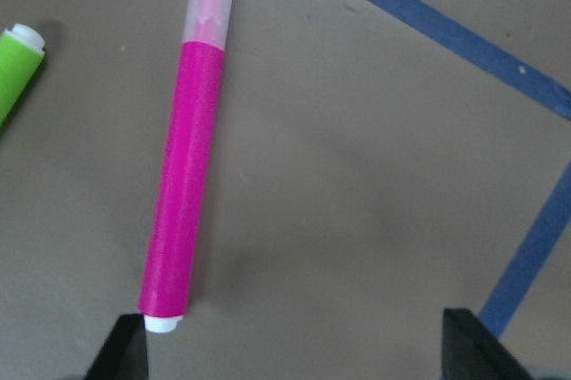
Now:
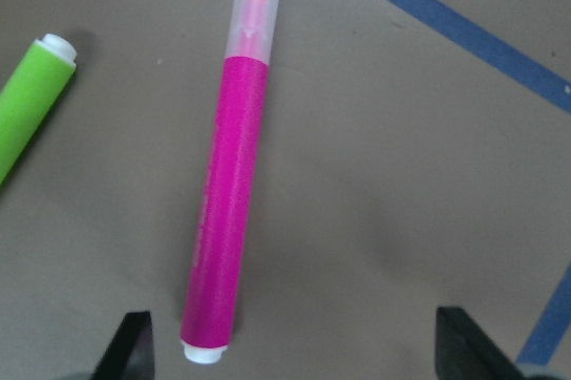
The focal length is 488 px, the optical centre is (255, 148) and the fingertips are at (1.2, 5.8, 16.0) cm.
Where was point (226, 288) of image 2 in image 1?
[179, 260]
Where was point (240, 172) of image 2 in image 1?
[194, 154]
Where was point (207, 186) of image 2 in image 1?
[163, 166]
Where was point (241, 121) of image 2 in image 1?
[195, 104]
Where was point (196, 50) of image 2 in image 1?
[158, 37]
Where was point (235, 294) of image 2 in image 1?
[191, 265]
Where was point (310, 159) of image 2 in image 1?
[265, 140]
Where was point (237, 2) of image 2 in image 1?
out of view
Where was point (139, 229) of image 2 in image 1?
[104, 206]
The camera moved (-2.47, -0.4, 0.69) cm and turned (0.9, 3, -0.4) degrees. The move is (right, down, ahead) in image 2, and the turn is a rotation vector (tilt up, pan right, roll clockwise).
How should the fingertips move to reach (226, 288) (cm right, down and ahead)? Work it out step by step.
Match in image 1: (179, 260)
Lens distortion: small
Corrected for the turn = (179, 260) rotated by (-0.9, -3, 0.4) degrees = (151, 269)
Shift in x = 151 - 226 = -75 px
Pixels from centre = 151 - 255 = -104 px
Depth = (focal length * move right - pixels from centre * move ahead) / shift = (488 * (-2.47) - (-104) * 0.69) / (-75) = (-1205.36 - (-71.76)) / (-75) = -1133.6 / (-75) = 15.1 cm
Right of the camera = (x - centre x) * depth / focal length = (226 - 255) * 15.1 / 488 = -0.9 cm
Down from the camera = (y - centre y) * depth / focal length = (288 - 148) * 15.1 / 488 = 4.3 cm
Offset = (right, down, depth) - fingertips = (-0.9, 4.3, 15.1) - (1.2, 5.8, 16.0) = (-2.1, -1.5, -0.9) cm
Between the fingers? maybe
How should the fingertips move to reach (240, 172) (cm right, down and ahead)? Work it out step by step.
Match in image 1: (194, 154)
Lens distortion: small
Corrected for the turn = (194, 154) rotated by (-0.9, -3, 0.4) degrees = (168, 161)
Shift in x = 168 - 240 = -72 px
Pixels from centre = 168 - 255 = -87 px
Depth = (focal length * move right - pixels from centre * move ahead) / shift = (488 * (-2.47) - (-87) * 0.69) / (-72) = (-1205.36 - (-60.03)) / (-72) = -1145.33 / (-72) = 15.9 cm
Right of the camera = (x - centre x) * depth / focal length = (240 - 255) * 15.9 / 488 = -0.5 cm
Down from the camera = (y - centre y) * depth / focal length = (172 - 148) * 15.9 / 488 = 0.8 cm
Offset = (right, down, depth) - fingertips = (-0.5, 0.8, 15.9) - (1.2, 5.8, 16.0) = (-1.7, -5.0, -0.1) cm
Between the fingers? no
